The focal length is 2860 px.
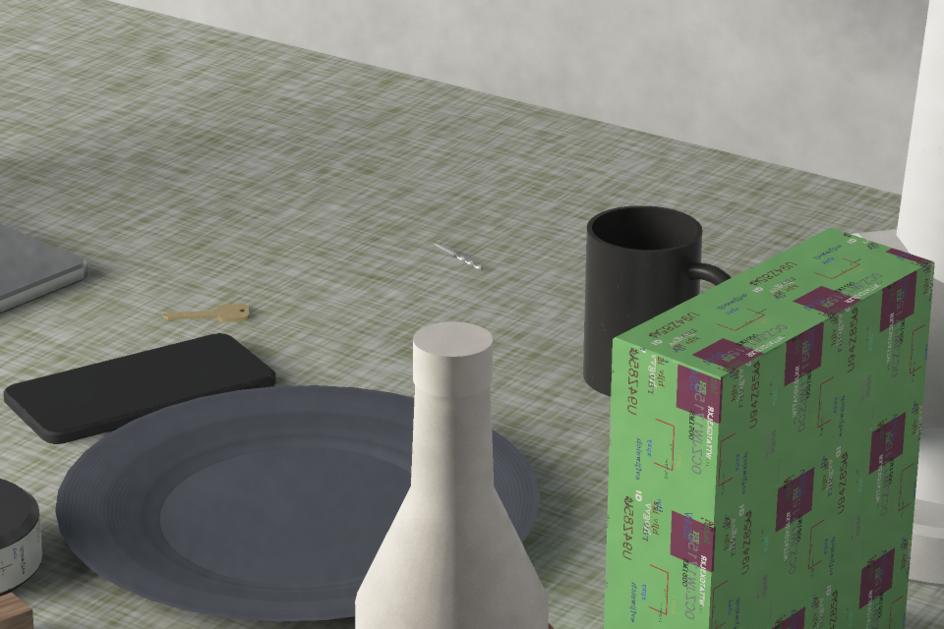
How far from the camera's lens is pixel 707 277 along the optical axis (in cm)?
165.6

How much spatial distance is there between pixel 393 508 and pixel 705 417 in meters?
0.359

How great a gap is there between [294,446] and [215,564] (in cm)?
13.6

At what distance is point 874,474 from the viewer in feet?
4.435

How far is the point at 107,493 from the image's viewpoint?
5.110 feet

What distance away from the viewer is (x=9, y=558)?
1473mm

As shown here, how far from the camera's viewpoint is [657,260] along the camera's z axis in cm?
164.8

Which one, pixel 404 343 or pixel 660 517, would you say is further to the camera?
pixel 404 343

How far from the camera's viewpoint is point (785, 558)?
51.62 inches

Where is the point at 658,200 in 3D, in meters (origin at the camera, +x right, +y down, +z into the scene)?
(0.128, -0.078, 1.959)

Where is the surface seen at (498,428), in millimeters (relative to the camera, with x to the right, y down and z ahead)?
(15, 66, 1655)

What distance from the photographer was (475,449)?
108.0 cm

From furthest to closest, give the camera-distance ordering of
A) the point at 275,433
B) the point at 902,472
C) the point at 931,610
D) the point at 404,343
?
the point at 404,343, the point at 275,433, the point at 931,610, the point at 902,472

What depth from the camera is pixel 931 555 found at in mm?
1486

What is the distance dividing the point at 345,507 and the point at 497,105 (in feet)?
2.039

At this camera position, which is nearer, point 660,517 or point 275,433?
point 660,517

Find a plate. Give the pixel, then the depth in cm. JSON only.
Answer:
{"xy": [257, 499], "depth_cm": 156.9}

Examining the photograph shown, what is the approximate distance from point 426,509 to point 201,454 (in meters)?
0.537
